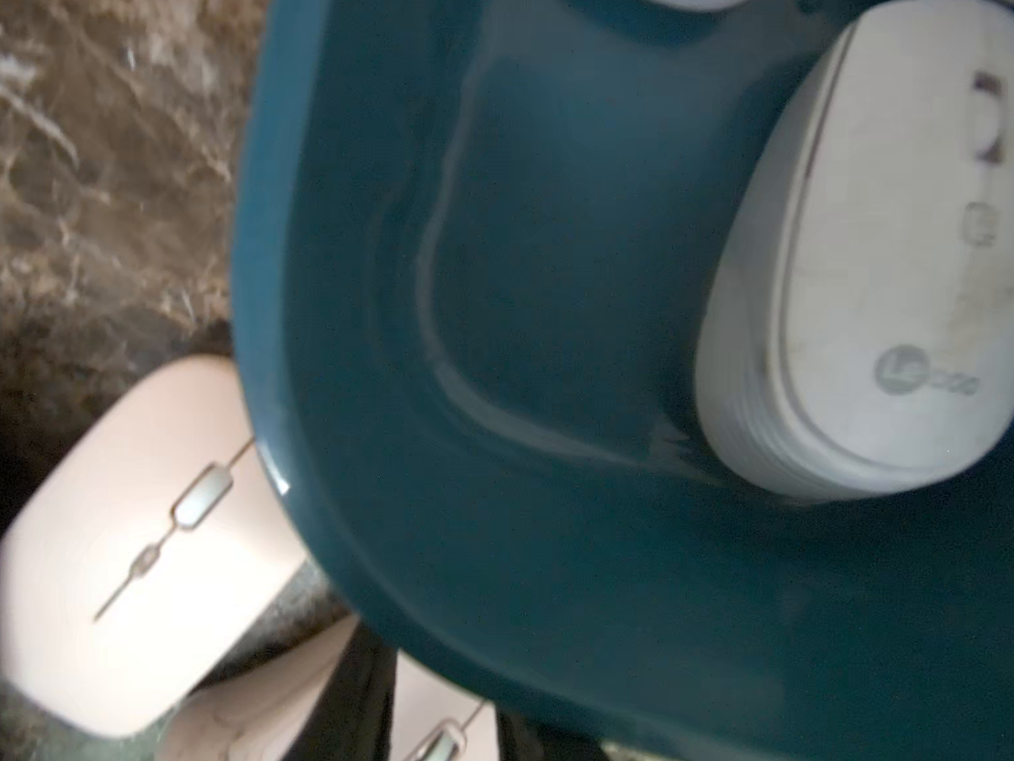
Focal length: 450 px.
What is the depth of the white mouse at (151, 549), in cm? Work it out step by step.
Actual size ≈ 5.5 cm
Endpoints: (58, 466), (243, 631)
Apparent size = √((243 − 58)² + (631 − 466)²) = 248 px
Distance = focal length × actual size ÷ apparent size = 450 × 5.5 ÷ 248 = 10.0 cm
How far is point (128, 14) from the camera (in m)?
0.10
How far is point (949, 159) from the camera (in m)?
0.08
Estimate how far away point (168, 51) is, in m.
0.10
